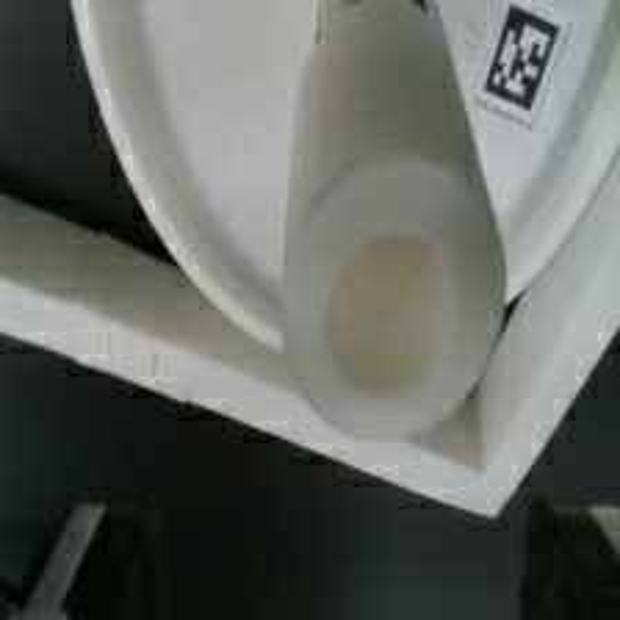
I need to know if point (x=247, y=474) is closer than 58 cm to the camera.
yes

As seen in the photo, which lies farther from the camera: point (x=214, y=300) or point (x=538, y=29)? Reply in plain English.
Probably point (x=214, y=300).

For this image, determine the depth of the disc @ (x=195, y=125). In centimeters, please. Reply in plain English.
18.3 cm or so.

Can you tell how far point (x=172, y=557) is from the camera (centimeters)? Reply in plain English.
32.6 cm from the camera.

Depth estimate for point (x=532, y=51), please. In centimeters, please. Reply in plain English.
About 16.6 cm from the camera.

